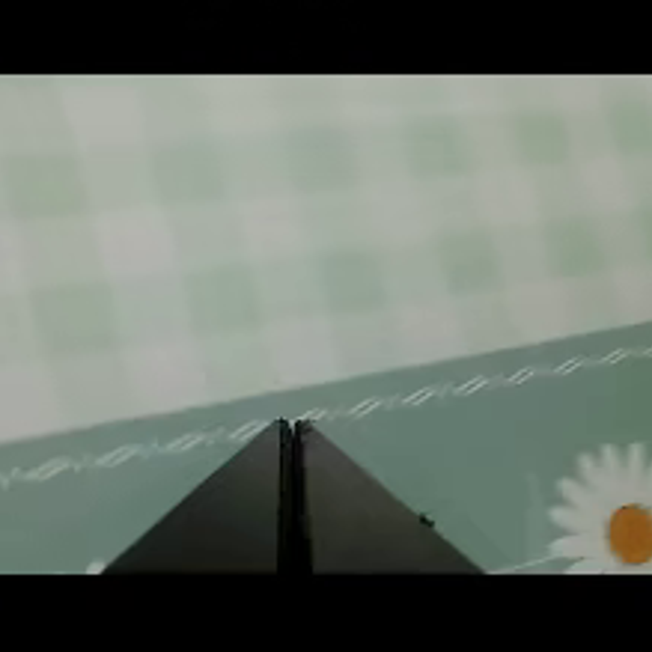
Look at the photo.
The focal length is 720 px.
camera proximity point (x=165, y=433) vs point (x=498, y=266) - point (x=165, y=433)
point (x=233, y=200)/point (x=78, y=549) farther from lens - point (x=233, y=200)
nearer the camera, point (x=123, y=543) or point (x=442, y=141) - point (x=123, y=543)
